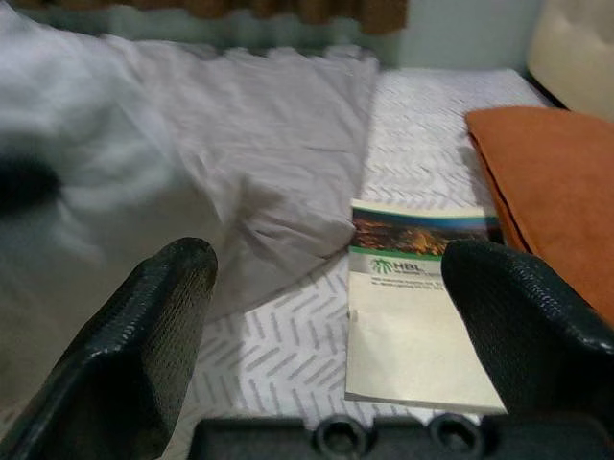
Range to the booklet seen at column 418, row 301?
42.2 centimetres

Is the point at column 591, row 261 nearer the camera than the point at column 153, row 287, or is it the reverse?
the point at column 153, row 287

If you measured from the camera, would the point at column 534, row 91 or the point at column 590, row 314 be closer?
the point at column 590, row 314

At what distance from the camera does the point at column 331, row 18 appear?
94.4 centimetres

